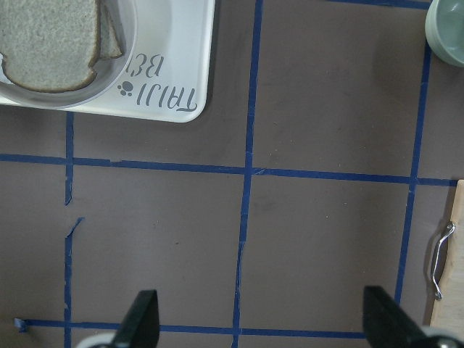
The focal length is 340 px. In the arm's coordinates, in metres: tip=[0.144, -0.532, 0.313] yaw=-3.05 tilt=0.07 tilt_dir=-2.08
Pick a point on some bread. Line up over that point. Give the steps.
Bread: at (48, 36)
Going straight down, the gripper lands at: (234, 203)
Gap right in the image ≈ -0.201 m
Gap up in the image ≈ 0.203 m
Image right, in the arm's axes = (cos(yaw), sin(yaw)) = (cos(-3.05), sin(-3.05)) = (-0.996, -0.091)
Image up, in the arm's axes = (-sin(yaw), cos(yaw)) = (0.091, -0.996)
Move = gap right * image right + gap up * image up = -0.201 * (-0.996, -0.091) + 0.203 * (0.091, -0.996) = (0.219, -0.184) m
Goal = tip + move = (0.144, -0.532) + (0.219, -0.184) = (0.363, -0.716) m
Distance to move = sqrt(0.219^2 + (-0.184)^2) = 0.286 m
Already lined up (within 0.02 m)? 0.286 >= 0.02, so no
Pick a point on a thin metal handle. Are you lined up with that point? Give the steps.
Thin metal handle: at (450, 228)
Going straight down, the gripper lands at: (234, 203)
Gap right in the image ≈ 0.311 m
Gap up in the image ≈ -0.047 m
Image right, in the arm's axes = (cos(yaw), sin(yaw)) = (cos(-3.05), sin(-3.05)) = (-0.996, -0.091)
Image up, in the arm's axes = (-sin(yaw), cos(yaw)) = (0.091, -0.996)
Move = gap right * image right + gap up * image up = 0.311 * (-0.996, -0.091) + (-0.047) * (0.091, -0.996) = (-0.314, 0.019) m
Goal = tip + move = (0.144, -0.532) + (-0.314, 0.019) = (-0.170, -0.513) m
Distance to move = sqrt((-0.314)^2 + 0.019^2) = 0.315 m
Lined up (within 0.02 m)? 0.315 >= 0.02, so no
